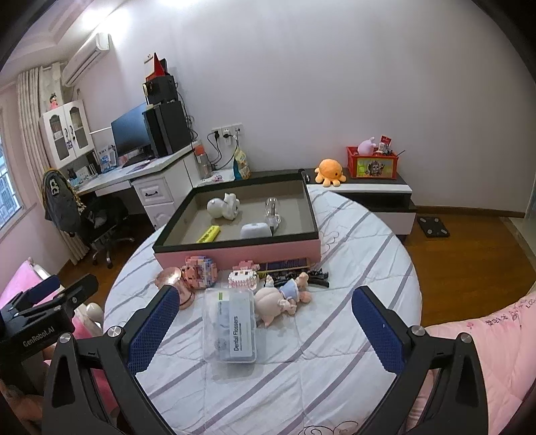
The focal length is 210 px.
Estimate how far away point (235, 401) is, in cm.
15.9
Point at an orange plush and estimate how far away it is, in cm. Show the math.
Location: (330, 169)
Opposite edges: (330, 158), (330, 184)
Span in the image = 184 - 158 = 26 px
Actual span ~ 15.2 cm
Depth = focal length * actual span / span in the image = 210 * 15.2 / 26 = 122.8 cm
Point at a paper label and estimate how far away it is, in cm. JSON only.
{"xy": [239, 304], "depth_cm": 21.9}
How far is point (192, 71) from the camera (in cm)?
112.0
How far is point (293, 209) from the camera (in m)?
0.440
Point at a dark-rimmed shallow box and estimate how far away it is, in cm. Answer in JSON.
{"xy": [294, 239], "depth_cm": 28.9}
